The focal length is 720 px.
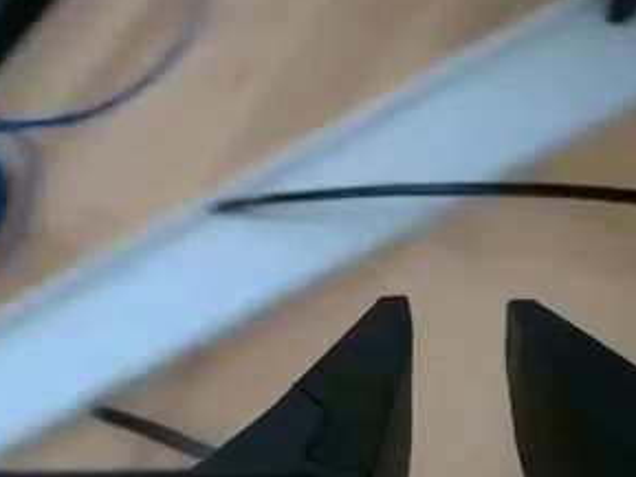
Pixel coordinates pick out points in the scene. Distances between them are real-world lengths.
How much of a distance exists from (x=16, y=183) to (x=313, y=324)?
15.2 cm

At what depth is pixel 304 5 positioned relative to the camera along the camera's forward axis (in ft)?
0.962

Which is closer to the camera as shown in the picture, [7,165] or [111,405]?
[111,405]

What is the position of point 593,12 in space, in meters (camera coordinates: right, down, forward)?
(0.098, -0.081, 0.242)

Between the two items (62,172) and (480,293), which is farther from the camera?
(62,172)

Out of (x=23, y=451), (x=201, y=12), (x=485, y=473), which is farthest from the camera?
(x=201, y=12)

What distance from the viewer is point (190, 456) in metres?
0.222

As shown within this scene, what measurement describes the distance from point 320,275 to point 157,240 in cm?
6.7

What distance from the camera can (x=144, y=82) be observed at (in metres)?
0.306

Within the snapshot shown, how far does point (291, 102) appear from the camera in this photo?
27.2 centimetres

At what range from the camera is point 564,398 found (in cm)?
7.7

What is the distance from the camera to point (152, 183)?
0.278m

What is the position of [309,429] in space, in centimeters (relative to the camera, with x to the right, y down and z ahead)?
(-0.1, 1.8, 6.7)

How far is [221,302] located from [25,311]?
79 millimetres

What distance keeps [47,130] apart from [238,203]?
10.6 cm

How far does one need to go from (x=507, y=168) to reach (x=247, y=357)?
10.3 cm

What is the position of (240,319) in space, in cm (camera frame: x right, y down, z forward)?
(-2.4, 2.6, 23.8)

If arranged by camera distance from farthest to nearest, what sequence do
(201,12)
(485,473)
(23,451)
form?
(201,12), (23,451), (485,473)

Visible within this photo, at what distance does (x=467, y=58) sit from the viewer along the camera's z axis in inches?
9.91

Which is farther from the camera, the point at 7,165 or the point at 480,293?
the point at 7,165

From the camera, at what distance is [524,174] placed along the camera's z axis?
0.734 ft

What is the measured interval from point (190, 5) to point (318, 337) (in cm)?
17.2

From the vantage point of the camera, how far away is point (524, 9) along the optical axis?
252 mm
